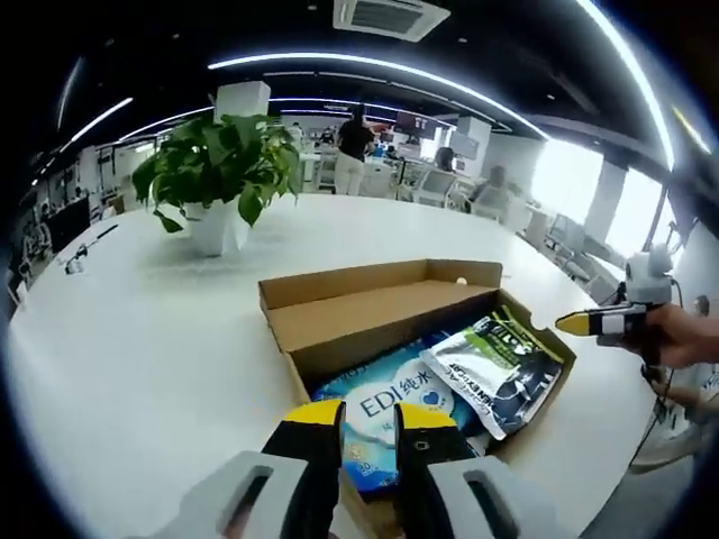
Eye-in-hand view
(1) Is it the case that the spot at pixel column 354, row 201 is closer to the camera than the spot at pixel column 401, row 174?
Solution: Yep
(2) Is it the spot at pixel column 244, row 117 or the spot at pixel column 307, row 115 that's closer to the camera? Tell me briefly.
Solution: The spot at pixel column 244, row 117 is in front.
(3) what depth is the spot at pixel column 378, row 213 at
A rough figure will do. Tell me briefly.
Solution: Estimated at 786 mm.
